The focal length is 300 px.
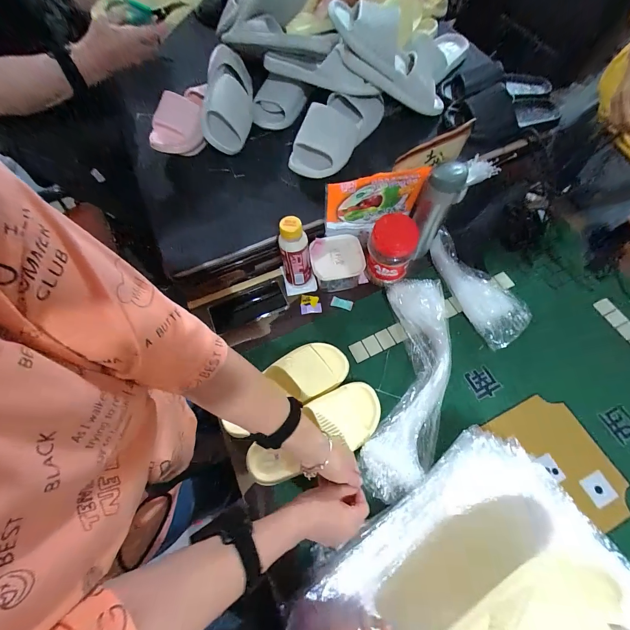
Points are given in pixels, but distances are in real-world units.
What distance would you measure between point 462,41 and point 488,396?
36.14 inches

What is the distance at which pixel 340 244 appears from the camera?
0.646 meters

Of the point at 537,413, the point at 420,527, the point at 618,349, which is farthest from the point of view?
the point at 618,349

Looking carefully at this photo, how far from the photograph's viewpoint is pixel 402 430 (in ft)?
1.656

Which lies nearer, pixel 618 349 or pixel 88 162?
pixel 618 349

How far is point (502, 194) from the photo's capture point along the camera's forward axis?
66.4 cm

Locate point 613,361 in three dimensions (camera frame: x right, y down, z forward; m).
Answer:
(0.593, 0.092, 0.596)

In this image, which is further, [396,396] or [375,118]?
[375,118]

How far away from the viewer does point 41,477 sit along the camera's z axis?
0.185 metres

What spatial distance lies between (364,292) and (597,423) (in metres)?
0.490

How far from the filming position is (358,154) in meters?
0.706

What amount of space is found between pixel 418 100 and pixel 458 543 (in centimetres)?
87.2

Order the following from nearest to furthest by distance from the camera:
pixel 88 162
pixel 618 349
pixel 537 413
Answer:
pixel 537 413, pixel 618 349, pixel 88 162

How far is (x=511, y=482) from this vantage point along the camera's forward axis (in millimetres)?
441

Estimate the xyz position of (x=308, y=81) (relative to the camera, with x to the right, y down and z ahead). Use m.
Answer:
(-0.015, -0.522, 0.671)

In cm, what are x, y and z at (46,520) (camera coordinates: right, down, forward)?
(-18.4, 14.1, 20.5)

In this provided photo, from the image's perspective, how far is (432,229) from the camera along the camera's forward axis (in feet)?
1.965

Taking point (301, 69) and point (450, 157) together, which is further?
point (301, 69)

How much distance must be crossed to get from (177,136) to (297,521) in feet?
2.485

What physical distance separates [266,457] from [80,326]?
0.400 metres

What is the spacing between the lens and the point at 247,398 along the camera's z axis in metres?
0.313

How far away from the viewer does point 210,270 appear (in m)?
0.607

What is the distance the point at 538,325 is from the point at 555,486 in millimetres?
319
